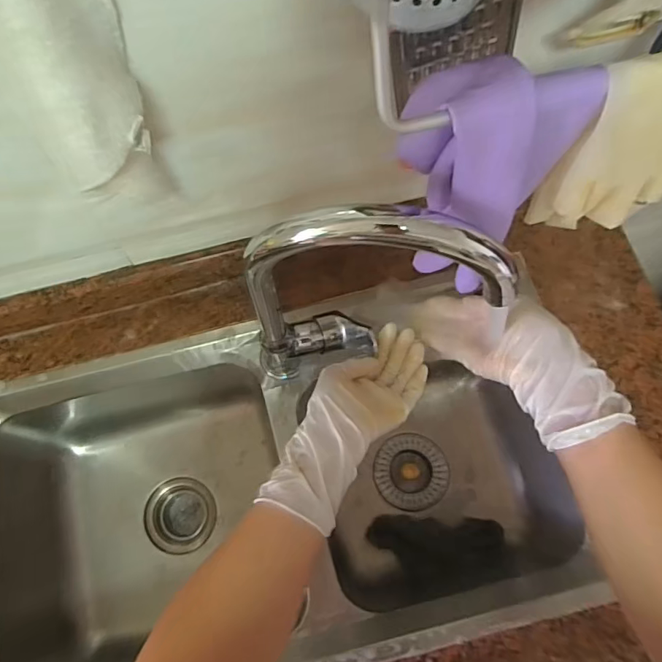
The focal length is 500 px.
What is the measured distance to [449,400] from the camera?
762 mm

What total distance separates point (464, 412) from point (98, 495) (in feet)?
1.904

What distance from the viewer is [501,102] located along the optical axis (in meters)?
0.251

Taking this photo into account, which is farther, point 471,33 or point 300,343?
point 300,343

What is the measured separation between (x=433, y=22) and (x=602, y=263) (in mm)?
506

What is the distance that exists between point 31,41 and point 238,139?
0.236 metres

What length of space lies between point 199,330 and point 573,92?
18.61 inches

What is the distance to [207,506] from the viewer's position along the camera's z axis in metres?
0.776

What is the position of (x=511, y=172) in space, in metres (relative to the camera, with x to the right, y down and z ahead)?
(0.097, -0.086, 0.281)

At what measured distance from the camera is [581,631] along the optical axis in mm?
518

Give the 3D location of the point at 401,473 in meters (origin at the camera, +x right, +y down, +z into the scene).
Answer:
(0.103, 0.217, 0.757)

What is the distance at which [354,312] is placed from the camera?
63.6 cm

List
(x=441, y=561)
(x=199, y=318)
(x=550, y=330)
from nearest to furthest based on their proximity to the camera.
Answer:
(x=550, y=330) → (x=199, y=318) → (x=441, y=561)

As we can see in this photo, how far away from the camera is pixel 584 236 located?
66.1 cm

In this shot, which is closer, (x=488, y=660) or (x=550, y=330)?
(x=550, y=330)

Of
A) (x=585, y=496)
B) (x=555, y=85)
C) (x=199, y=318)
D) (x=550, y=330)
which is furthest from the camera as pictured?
(x=199, y=318)

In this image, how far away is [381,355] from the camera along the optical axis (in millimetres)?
515

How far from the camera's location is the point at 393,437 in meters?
0.768

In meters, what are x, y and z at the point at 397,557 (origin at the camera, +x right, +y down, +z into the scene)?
(0.092, 0.323, 0.708)

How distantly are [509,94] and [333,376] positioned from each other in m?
0.287

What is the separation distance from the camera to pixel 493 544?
703 mm

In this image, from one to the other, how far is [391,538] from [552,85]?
0.623m

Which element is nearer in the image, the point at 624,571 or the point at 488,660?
the point at 624,571
